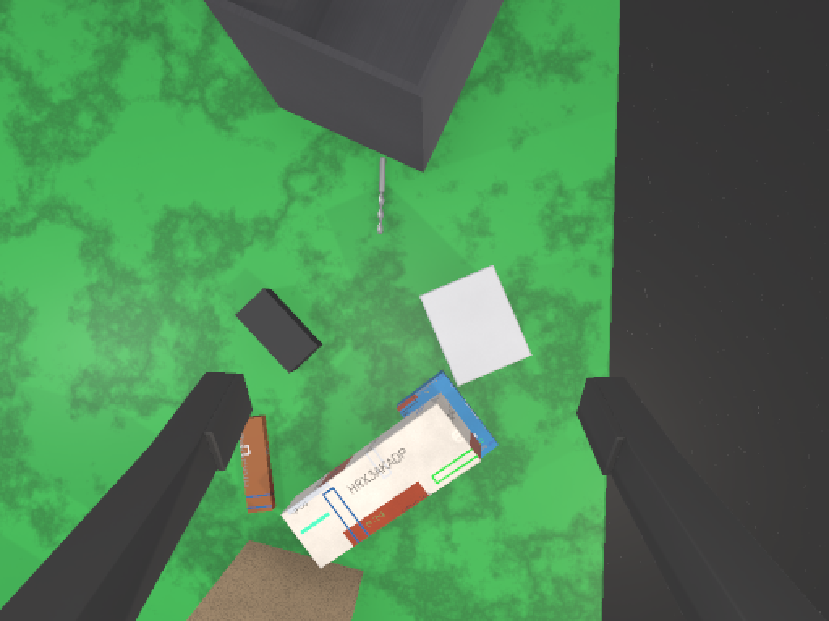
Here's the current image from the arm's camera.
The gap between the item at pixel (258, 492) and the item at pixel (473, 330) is 0.15 m.
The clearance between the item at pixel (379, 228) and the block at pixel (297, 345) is 0.09 m.
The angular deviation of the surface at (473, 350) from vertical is 90 degrees.
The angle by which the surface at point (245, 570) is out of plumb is 0 degrees.
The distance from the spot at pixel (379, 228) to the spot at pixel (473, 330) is 0.12 m.
